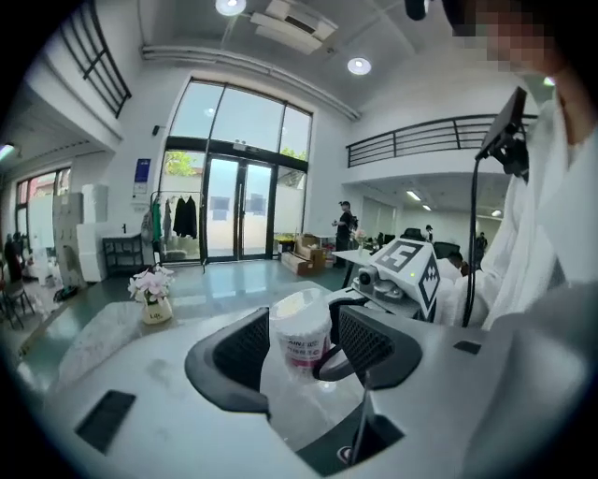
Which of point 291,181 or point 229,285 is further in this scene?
point 291,181

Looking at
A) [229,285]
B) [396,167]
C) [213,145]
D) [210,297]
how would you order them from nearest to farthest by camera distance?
[210,297] → [229,285] → [213,145] → [396,167]

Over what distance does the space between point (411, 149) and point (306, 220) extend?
3.329 meters

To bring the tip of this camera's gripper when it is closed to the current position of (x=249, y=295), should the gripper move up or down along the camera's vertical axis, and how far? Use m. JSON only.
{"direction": "down", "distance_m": 0.229}

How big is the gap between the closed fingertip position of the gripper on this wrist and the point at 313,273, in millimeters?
2944

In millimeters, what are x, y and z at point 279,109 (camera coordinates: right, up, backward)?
(-607, 3484, -2992)

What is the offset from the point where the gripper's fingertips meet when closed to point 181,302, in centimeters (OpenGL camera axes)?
(-55.4, -23.2, -38.5)

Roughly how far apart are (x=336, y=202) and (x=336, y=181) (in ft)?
2.114

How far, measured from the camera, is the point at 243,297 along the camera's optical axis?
642 mm

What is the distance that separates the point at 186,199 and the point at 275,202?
1.961 metres

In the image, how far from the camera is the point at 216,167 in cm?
259.1

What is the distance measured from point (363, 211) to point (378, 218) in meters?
1.041

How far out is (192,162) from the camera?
2.291 m

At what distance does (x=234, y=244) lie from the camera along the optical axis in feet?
10.037

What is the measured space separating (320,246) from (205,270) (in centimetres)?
258.9

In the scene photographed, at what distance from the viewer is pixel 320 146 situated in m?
3.502

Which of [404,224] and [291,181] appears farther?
[404,224]

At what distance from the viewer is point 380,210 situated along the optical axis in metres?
5.307

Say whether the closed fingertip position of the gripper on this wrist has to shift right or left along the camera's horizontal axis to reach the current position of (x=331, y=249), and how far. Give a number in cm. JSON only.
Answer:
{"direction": "right", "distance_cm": 72.1}

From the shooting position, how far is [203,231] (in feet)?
8.590

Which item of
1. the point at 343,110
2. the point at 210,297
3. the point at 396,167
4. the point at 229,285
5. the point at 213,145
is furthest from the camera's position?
the point at 343,110

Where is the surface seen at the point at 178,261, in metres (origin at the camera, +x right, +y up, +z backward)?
(-2.658, -0.472, -2.466)

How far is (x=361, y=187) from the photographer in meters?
4.560

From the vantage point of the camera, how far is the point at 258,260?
11.282ft

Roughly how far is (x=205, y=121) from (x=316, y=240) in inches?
151.58

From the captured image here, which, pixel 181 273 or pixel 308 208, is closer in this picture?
pixel 181 273

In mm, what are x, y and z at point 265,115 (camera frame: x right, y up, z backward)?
(-927, 3146, -2852)
